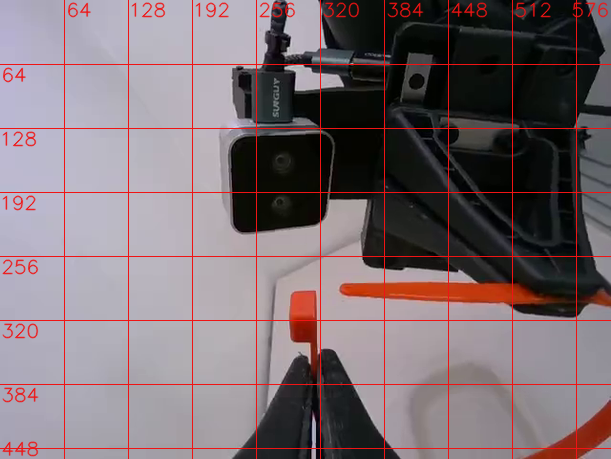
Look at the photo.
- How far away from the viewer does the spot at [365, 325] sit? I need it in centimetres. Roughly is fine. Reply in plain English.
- Measured from the camera, the spot at [365, 325] is 73 cm away.
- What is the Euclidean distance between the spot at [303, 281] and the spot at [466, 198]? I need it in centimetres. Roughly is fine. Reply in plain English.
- distance from the spot at [303, 281] to the spot at [466, 198] is roughly 90 cm
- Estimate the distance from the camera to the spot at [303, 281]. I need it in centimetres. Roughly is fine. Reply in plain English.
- The estimated depth of the spot at [303, 281] from the camera is 99 cm.
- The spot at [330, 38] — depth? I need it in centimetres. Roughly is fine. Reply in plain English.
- The depth of the spot at [330, 38] is 22 cm.
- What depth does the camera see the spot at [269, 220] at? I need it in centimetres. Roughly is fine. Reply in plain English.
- The range from the camera to the spot at [269, 220] is 15 cm.
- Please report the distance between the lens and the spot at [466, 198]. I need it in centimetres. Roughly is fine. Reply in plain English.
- The distance between the lens and the spot at [466, 198] is 10 cm.
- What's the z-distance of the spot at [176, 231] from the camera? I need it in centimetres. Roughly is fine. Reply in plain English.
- The spot at [176, 231] sits 74 cm from the camera.
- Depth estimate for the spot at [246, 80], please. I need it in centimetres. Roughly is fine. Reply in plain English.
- In this image, the depth of the spot at [246, 80] is roughly 15 cm.
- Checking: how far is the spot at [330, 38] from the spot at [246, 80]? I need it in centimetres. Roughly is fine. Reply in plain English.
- The direct distance between the spot at [330, 38] and the spot at [246, 80] works out to 10 cm.
